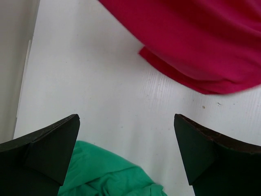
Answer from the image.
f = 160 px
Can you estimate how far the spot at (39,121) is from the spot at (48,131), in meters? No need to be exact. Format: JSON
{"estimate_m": 0.39}
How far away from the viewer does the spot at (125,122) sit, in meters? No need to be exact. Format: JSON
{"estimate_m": 0.35}
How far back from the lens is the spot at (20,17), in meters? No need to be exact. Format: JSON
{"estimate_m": 0.46}
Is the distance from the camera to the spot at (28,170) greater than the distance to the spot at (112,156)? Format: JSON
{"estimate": false}
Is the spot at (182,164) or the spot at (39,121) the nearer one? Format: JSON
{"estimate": "spot at (182,164)"}
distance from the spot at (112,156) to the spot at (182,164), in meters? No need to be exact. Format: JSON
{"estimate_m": 0.15}
